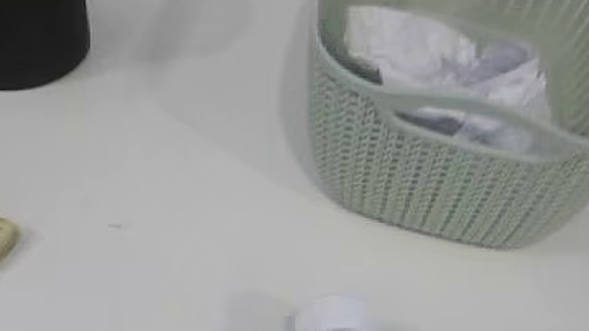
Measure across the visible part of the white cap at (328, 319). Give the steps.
True size ~ 2.9 cm
Edges: (294, 323), (368, 315)
Size in the image = sqrt((368 - 294)**2 + (323 - 315)**2) = 74 px
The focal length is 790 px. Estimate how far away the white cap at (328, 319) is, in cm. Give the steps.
Depth = focal length * true size / size in the image = 790 * 2.9 / 74 = 31.0 cm
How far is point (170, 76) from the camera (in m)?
0.42
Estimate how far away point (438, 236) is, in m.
0.39
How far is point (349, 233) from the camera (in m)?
0.38
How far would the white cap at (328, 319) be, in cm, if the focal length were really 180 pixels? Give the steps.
Depth = focal length * true size / size in the image = 180 * 2.9 / 74 = 7.1 cm
